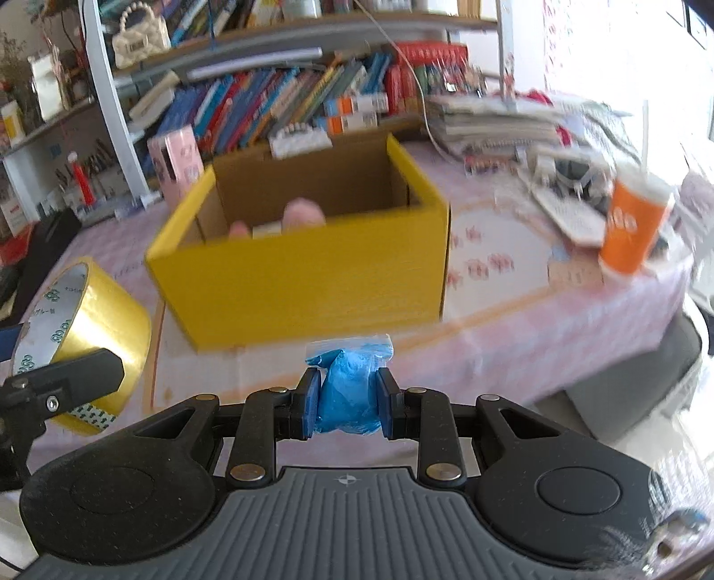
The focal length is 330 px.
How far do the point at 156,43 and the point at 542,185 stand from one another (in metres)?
0.783

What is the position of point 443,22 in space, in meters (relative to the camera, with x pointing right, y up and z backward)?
(0.237, 0.654, -0.568)

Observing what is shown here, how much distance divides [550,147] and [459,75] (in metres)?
0.338

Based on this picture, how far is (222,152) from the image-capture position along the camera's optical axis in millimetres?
712

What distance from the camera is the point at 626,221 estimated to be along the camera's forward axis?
262 millimetres

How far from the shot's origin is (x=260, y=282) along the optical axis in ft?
0.825

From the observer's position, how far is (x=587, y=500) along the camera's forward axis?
0.039m

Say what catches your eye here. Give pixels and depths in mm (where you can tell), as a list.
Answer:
- orange cup (634, 228)
- yellow box (304, 286): 257 mm

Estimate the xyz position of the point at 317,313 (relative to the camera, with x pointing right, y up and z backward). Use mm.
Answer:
(-23, -14, -279)

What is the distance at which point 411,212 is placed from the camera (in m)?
0.223

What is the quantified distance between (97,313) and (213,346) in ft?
0.658

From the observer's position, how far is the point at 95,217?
26.63 inches

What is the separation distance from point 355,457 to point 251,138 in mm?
711

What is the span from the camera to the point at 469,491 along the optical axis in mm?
51

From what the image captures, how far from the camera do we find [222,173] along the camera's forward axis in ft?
1.277

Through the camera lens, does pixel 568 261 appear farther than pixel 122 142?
No

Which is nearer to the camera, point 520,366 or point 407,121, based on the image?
point 520,366

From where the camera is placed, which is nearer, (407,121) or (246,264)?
(246,264)
